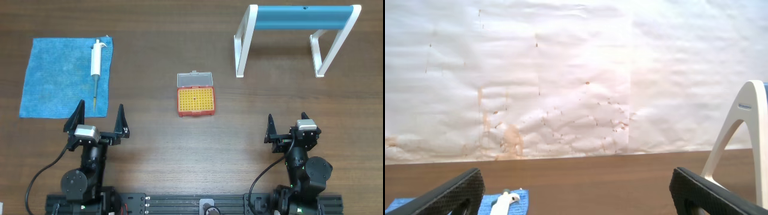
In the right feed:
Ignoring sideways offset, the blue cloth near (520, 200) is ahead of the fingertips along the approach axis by 215 millimeters.
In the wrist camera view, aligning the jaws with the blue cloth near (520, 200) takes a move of 133 millimeters to the left and 305 millimeters down.
